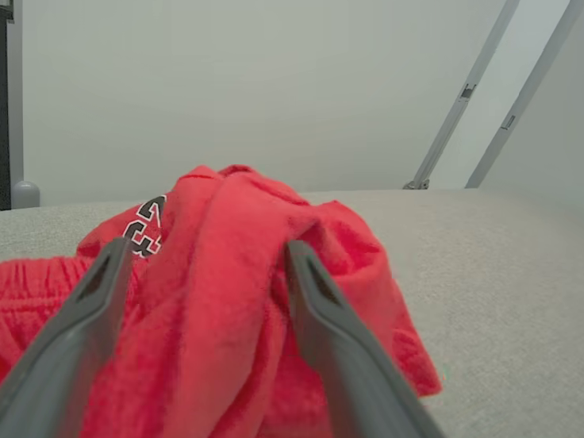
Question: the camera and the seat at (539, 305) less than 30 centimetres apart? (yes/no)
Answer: no

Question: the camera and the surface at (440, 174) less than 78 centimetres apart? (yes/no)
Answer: no

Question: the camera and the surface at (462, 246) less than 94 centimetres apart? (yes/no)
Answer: yes

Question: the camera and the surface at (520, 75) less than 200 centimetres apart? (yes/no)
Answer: yes

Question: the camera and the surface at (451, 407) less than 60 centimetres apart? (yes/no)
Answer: yes

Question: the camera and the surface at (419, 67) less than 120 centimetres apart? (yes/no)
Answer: yes

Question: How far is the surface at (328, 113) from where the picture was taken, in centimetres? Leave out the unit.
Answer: 85.1

